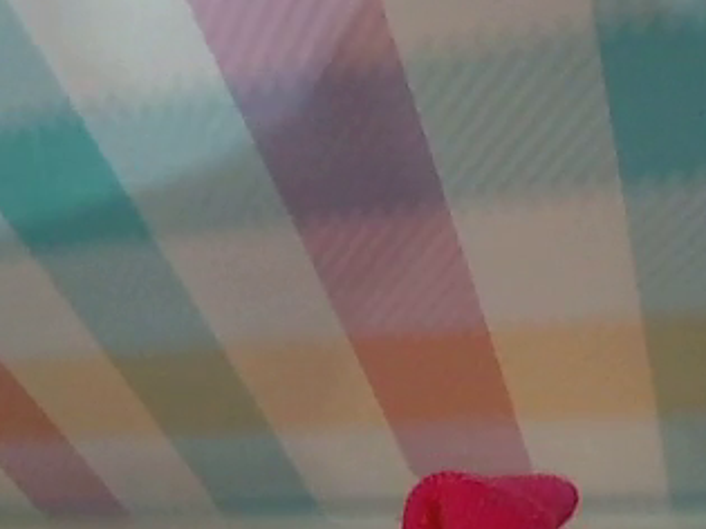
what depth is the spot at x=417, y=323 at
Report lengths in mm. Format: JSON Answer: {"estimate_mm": 510}
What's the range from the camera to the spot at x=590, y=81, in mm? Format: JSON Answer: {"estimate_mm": 380}
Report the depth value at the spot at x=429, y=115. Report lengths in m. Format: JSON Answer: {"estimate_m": 0.412}
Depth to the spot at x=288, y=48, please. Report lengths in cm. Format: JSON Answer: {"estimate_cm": 40.6}
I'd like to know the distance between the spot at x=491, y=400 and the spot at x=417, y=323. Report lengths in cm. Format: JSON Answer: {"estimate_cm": 7.7}
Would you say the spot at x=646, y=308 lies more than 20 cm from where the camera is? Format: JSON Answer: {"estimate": true}
